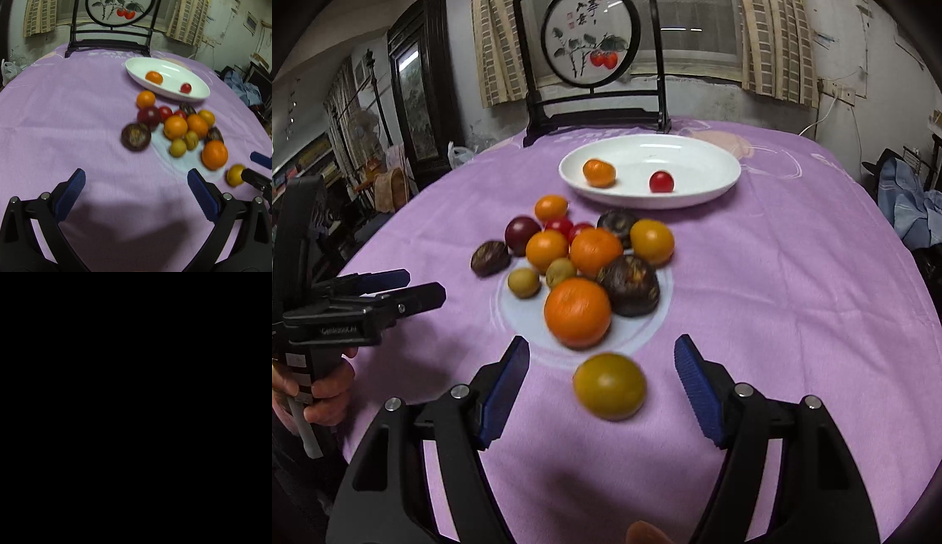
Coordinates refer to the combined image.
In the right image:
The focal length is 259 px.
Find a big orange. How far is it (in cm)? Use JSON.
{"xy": [577, 313], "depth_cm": 15.7}
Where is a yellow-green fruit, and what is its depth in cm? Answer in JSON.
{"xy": [609, 384], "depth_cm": 12.2}
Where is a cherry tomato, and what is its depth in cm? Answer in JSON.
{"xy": [661, 181], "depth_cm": 27.9}
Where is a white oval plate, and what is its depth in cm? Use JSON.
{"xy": [691, 154], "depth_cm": 38.2}
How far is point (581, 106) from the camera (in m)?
1.108
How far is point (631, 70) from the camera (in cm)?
90.6
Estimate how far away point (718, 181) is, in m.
0.315
